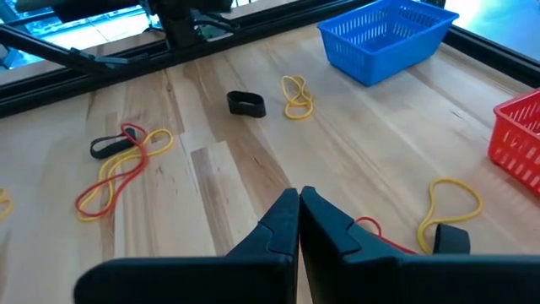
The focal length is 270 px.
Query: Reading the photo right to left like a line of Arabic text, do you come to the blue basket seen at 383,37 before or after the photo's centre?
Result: before
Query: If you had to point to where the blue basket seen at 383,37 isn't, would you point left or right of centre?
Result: left
